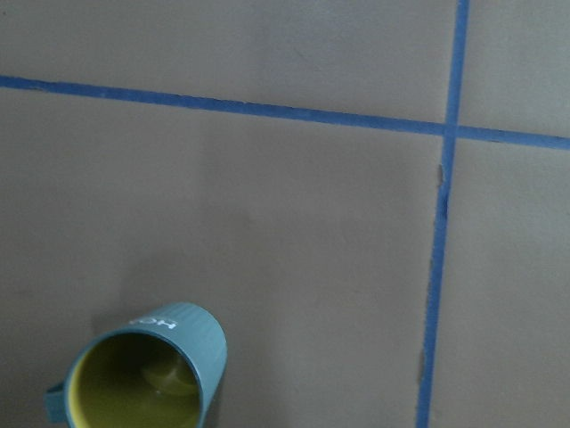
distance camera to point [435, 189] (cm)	33.6
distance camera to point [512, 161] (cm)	33.6
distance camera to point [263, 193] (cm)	33.9
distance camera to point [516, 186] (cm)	33.6
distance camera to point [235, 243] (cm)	33.9
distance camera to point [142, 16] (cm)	34.4
